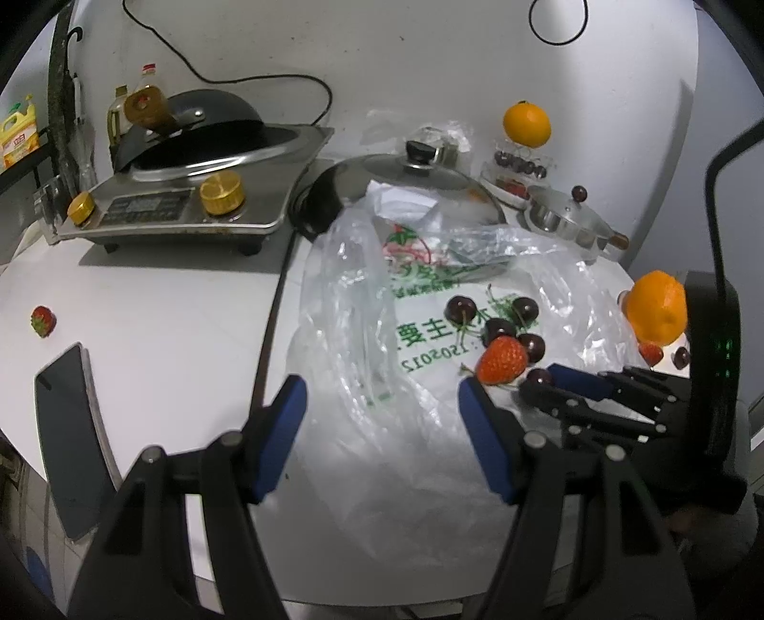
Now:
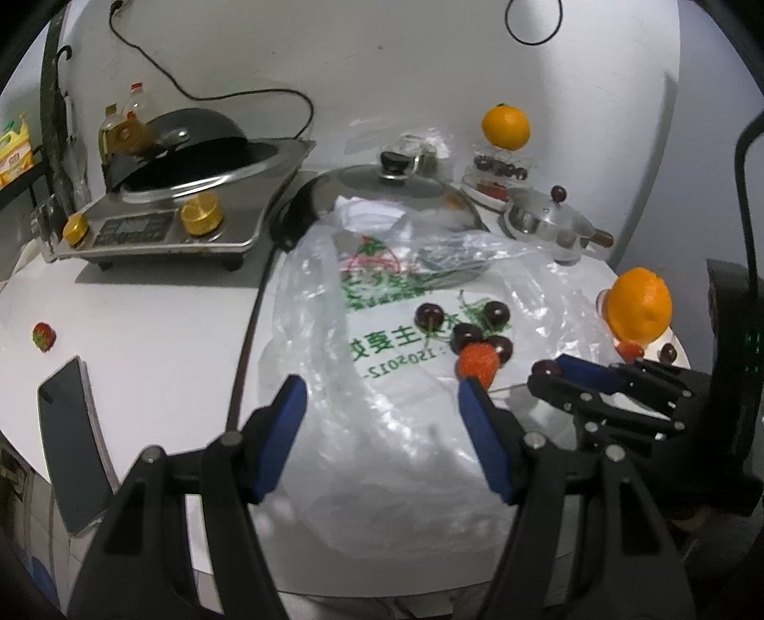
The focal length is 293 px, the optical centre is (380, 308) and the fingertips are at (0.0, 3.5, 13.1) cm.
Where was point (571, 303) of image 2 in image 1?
[597, 302]
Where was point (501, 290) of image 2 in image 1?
[527, 287]
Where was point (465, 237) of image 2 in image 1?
[497, 231]
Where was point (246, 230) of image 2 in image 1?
[270, 212]
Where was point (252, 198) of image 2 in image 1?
[274, 180]
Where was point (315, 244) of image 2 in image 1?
[352, 228]
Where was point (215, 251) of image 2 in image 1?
[235, 232]
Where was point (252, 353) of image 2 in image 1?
[274, 343]
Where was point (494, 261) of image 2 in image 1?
[523, 256]
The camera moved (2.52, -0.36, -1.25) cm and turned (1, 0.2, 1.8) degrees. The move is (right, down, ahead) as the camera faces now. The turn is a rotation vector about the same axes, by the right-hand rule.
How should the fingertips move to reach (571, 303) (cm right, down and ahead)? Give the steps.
In image 1: (597, 302)
Lens distortion: too large to triangulate
Depth ≈ 24.2 cm
Right of the camera ≈ 18.6 cm
Down from the camera ≈ -0.5 cm
Offset = (right, down, depth) − fingertips = (18.6, -0.5, 24.2) − (0.0, 3.5, 13.1) = (18.6, -4.0, 11.1) cm
Between the fingers? no
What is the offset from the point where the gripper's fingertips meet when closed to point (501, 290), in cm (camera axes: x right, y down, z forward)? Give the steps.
In image 1: (527, 287)
Lens distortion: too large to triangulate
Depth ≈ 30.1 cm
Right of the camera ≈ 13.2 cm
Down from the camera ≈ -1.9 cm
Offset = (right, down, depth) − fingertips = (13.2, -1.9, 30.1) − (0.0, 3.5, 13.1) = (13.2, -5.4, 17.0) cm
Between the fingers? no
